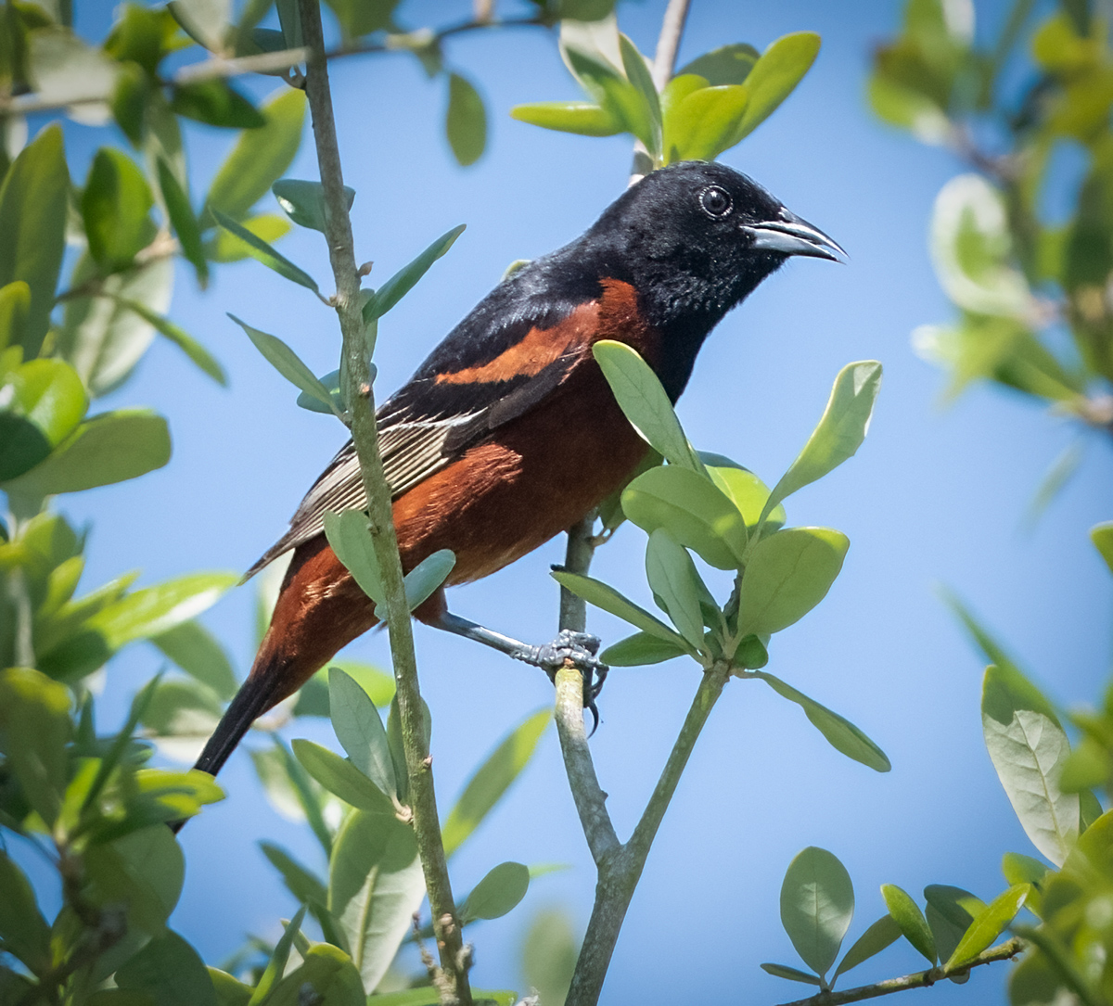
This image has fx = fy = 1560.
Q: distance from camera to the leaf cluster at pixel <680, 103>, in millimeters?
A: 267mm from the camera.
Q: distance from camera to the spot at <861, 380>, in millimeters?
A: 205mm from the camera.
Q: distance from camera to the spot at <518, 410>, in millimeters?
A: 326mm from the camera.
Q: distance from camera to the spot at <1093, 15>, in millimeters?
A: 149mm from the camera.
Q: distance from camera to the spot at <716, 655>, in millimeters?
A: 217mm from the camera.
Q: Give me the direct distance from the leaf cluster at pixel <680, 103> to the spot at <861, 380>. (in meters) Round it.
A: Close to 0.08m.
